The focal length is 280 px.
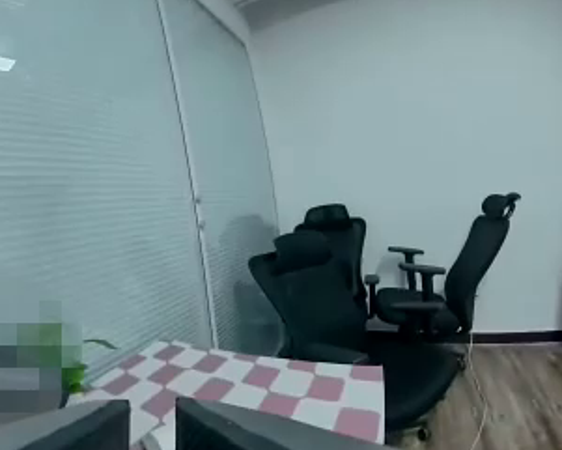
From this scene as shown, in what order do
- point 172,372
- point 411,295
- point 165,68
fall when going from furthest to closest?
point 411,295, point 165,68, point 172,372

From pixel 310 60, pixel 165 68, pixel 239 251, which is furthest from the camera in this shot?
pixel 310 60

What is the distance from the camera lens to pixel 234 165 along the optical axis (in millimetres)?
1512

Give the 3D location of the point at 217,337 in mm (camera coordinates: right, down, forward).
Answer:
(-249, 483, 1142)

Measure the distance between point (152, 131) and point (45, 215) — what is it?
517 mm

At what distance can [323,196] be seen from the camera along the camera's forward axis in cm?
225.3

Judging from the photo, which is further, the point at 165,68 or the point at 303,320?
the point at 303,320

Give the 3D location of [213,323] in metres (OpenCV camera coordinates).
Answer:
(-0.263, 0.416, 1.121)

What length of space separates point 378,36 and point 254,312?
2.125 m

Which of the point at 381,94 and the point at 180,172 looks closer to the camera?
the point at 180,172

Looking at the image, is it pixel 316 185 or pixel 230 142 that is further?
pixel 316 185

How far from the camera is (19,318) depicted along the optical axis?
37.8 centimetres

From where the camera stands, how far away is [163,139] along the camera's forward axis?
37.13 inches

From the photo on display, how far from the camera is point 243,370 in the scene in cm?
59.3

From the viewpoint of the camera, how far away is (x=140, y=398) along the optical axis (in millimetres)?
458

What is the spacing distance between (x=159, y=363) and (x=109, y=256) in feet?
1.048

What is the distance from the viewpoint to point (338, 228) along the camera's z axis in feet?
7.185

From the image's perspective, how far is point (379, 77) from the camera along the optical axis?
206.8cm

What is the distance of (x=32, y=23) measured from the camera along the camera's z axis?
18.12 inches

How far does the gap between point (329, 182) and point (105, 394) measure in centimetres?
203.9

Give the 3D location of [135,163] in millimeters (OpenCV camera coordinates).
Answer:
(-433, -204, 785)

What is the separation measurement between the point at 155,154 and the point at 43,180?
44.6 cm

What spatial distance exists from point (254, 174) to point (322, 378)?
55.24 inches
